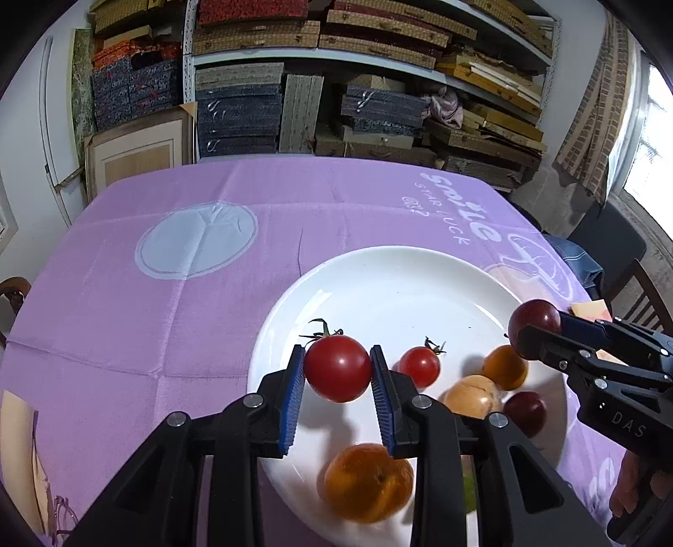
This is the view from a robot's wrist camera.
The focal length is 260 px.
Report the depth value at the spot at (316, 365).
About 10.8 cm

Estimate the distance between the camera and the spot at (457, 482).
About 4.2 cm

how far behind the spot at (361, 434), depth-wise, is the spot at (303, 144)?
About 93.1 cm

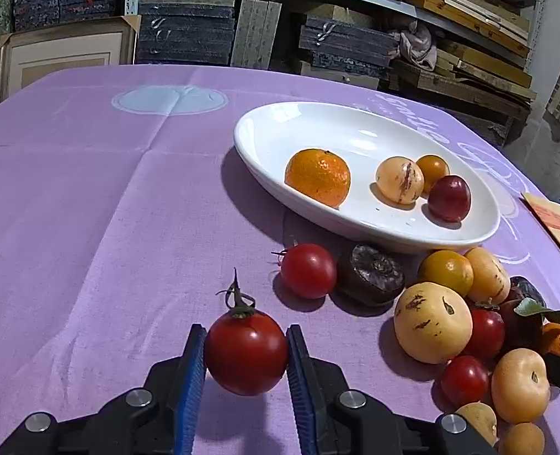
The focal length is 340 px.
Report the depth value at the spot at (474, 346).
About 16.3 cm

Estimate the distance between the camera and the spot at (450, 0).
About 109.0 cm

how far behind the spot at (412, 407), depth-wise, is the spot at (220, 119)?
About 24.9 cm

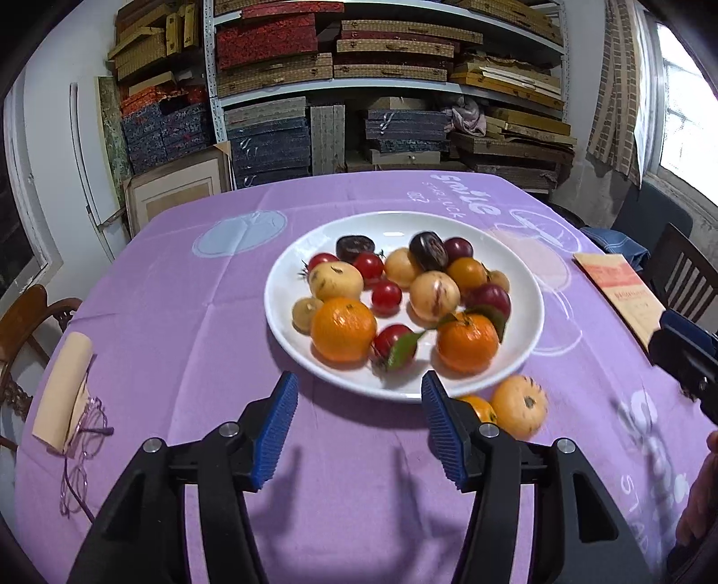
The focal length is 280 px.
Report the depth value at the spot at (243, 342).
About 23.7 cm

Estimate the distance between the camera and the spot at (175, 142).
About 99.1 cm

how far behind the spot at (427, 448), depth-wise, is the spot at (201, 284)?
About 14.5 cm

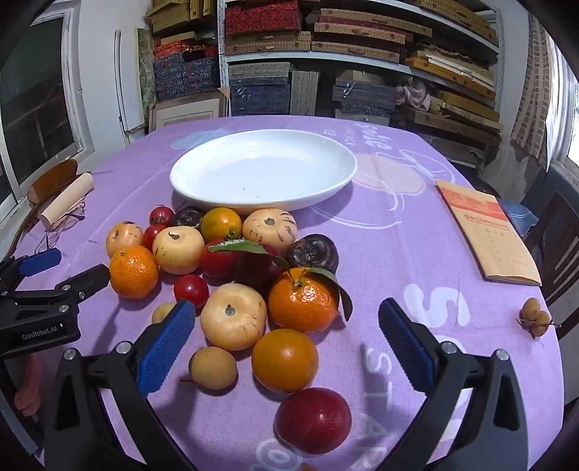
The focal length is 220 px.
Report the depth value at the spot at (390, 291).
About 16.9 cm

Estimate the distance between the camera and the spot at (160, 120).
About 123.9 cm

how far behind the spot at (402, 258), depth-wise, is the spot at (215, 182)?
About 9.4 cm

